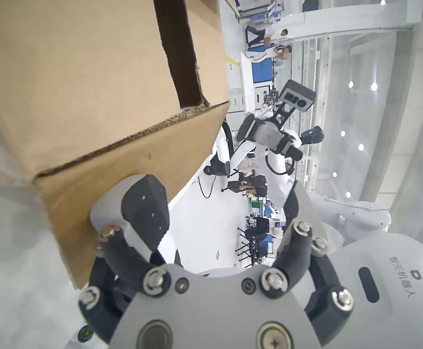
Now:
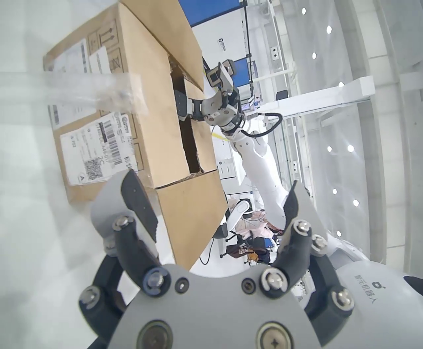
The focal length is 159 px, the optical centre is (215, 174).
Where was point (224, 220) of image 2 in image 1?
[228, 159]
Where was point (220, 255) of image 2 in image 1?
[222, 190]
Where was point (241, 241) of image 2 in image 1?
[243, 178]
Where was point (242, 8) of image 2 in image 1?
out of view
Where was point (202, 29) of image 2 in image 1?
out of view
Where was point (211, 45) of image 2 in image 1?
out of view
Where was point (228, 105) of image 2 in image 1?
out of view
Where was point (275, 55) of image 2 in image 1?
out of view
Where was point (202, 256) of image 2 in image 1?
[203, 189]
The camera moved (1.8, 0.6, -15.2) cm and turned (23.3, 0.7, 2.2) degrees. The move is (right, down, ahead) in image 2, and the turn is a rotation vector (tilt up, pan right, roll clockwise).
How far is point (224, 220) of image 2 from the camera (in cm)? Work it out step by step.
In image 1: (228, 159)
Lens distortion: small
With the camera's turn undone = (228, 159) rotated by (-23.3, -0.7, -2.2) degrees = (227, 225)
Shift in y = 225 − 220 = 5 px, too small to triangulate
Depth ≈ 213.0 cm
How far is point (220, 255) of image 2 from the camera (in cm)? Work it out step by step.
In image 1: (222, 190)
Lens distortion: small
With the camera's turn undone = (222, 190) rotated by (-23.3, -0.7, -2.2) degrees = (223, 262)
Shift in y = 262 − 255 = 7 px, too small to triangulate
Depth ≈ 268.5 cm
